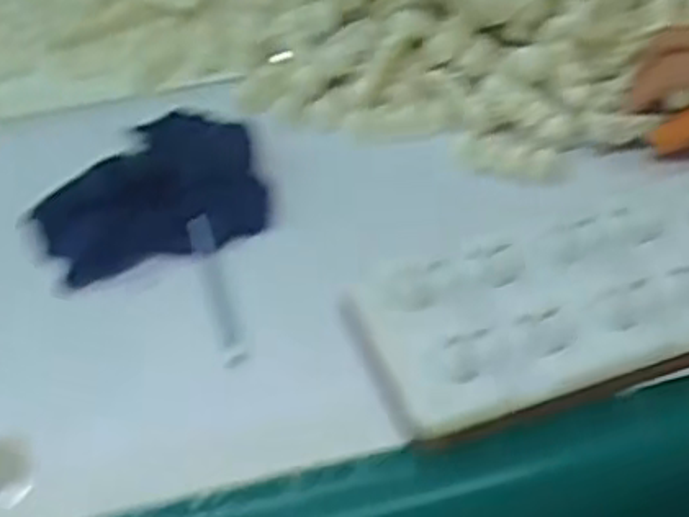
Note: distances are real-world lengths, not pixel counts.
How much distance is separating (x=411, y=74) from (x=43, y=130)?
21.7cm

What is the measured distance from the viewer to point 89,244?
1.552 feet

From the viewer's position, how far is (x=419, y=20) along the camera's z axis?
1.931 ft

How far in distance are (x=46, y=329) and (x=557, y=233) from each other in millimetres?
242

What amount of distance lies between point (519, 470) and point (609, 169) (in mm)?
200

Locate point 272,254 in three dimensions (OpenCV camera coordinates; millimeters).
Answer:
(-35, -2, 464)

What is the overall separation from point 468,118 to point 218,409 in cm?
22.3

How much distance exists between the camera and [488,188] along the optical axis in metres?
0.488

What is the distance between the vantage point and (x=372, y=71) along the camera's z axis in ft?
1.830

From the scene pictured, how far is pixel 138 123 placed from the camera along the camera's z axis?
555mm

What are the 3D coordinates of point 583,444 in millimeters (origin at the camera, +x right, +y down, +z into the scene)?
(97, 76, 382)

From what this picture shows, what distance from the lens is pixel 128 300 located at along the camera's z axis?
1.464 feet

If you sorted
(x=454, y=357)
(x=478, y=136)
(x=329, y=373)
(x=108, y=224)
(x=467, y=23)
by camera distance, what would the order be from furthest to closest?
(x=467, y=23), (x=478, y=136), (x=108, y=224), (x=329, y=373), (x=454, y=357)

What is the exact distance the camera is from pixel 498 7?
1.900ft

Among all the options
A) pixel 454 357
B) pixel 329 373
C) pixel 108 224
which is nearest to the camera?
pixel 454 357

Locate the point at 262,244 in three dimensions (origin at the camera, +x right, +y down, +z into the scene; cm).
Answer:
(-4.1, -0.7, 47.4)

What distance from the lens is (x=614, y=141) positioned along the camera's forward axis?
0.524 metres

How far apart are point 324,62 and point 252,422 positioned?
224 millimetres

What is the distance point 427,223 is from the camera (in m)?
0.450

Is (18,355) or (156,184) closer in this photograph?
(18,355)

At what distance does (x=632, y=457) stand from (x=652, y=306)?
6.4 centimetres

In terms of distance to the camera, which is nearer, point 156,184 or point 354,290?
point 354,290
